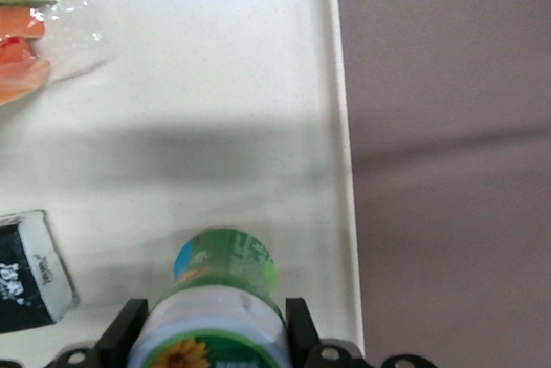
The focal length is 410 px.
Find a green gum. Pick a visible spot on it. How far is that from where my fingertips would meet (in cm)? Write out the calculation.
Where the fingertips would meet: pixel (219, 313), depth ≈ 15.5 cm
Green gum: pixel (215, 346), depth ≈ 12.0 cm
Forward = object depth − fingertip depth = 12.0 − 15.5 = -3.5 cm
Right of the fingertips ≈ 0.1 cm
Down from the fingertips ≈ -0.2 cm
Distance = √(forward² + right² + down²) = √((-3.5)² + 0.1² + (-0.2)²) = 3.5 cm
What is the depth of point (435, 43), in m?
0.18
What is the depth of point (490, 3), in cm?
17.7
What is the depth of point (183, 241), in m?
0.21
